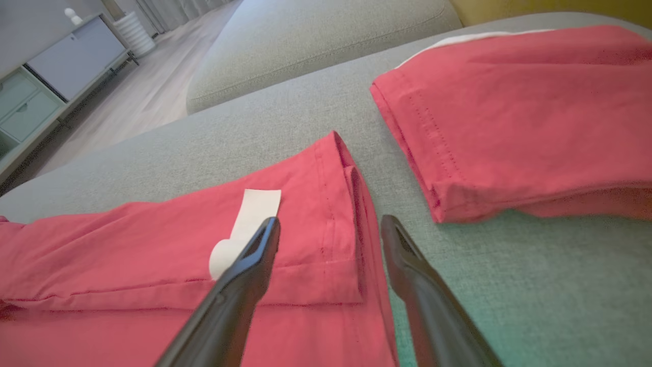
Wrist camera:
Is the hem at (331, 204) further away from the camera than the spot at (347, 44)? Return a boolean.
False
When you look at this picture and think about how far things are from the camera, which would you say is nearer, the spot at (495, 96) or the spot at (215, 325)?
spot at (215, 325)
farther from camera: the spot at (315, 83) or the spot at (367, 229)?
spot at (315, 83)
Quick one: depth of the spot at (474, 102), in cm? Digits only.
12.7
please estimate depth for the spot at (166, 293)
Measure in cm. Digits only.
14.1
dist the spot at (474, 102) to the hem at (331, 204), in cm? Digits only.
9.1
